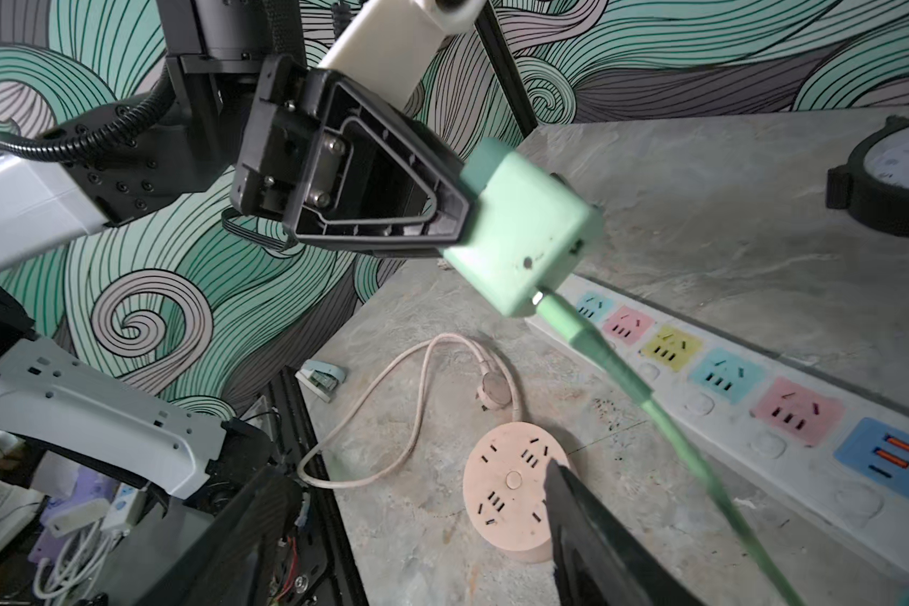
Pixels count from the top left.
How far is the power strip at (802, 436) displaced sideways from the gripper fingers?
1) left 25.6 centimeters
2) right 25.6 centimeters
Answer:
2
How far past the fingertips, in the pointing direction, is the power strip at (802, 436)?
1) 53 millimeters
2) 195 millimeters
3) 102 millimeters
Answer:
3
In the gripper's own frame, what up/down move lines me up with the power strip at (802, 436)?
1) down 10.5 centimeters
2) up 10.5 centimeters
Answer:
1
